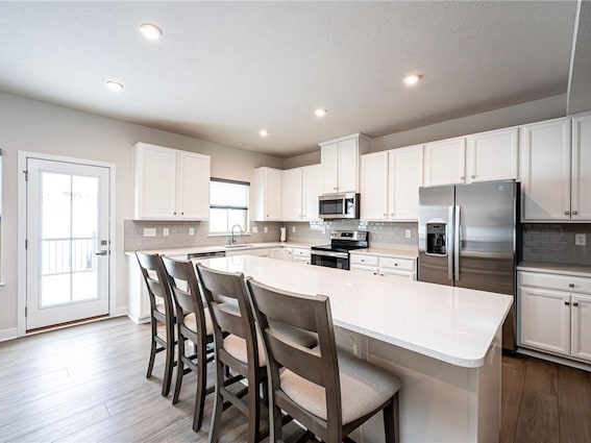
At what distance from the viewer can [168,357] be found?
6.83ft

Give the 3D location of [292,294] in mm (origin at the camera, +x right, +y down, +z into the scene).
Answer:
(-11, 252, 962)

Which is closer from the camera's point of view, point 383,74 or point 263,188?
point 383,74

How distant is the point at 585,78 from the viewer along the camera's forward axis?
212 cm

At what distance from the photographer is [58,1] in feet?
5.56

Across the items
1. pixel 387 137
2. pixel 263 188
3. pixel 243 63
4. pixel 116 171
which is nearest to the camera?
pixel 243 63

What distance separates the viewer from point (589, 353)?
2.43 m

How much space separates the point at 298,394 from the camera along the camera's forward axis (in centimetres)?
116

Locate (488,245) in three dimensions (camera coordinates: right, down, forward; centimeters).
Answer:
(194, 24, 283)

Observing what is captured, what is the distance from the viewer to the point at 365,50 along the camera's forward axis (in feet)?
7.25

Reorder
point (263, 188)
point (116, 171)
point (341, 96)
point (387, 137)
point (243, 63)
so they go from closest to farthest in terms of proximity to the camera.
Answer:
point (243, 63) → point (341, 96) → point (116, 171) → point (387, 137) → point (263, 188)

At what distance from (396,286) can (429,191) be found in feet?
6.18

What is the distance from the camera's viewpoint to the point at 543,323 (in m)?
2.64

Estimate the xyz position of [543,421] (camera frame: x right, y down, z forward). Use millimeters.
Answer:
(1662, 1342, 1889)

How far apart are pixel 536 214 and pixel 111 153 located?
5044 mm

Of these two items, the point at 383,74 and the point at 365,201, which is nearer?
the point at 383,74

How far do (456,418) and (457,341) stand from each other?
44 centimetres

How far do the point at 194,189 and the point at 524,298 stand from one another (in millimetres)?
4244

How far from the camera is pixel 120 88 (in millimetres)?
2825

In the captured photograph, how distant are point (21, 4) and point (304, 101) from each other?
2340 millimetres

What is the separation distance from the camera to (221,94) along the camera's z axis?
2.99 meters

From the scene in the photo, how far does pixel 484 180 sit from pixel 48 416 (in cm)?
436

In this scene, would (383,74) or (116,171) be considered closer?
(383,74)
